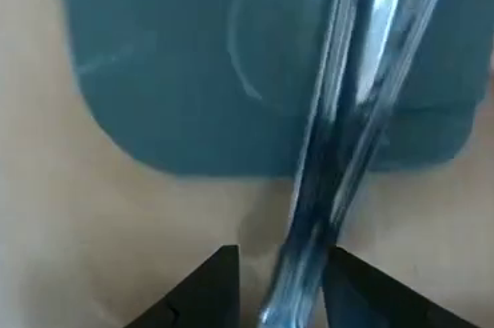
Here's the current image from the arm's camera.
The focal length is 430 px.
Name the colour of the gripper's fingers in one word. Black
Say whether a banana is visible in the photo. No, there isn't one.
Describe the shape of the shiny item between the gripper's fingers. It is long, narrow and rod-like.
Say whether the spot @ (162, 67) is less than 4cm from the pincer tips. No
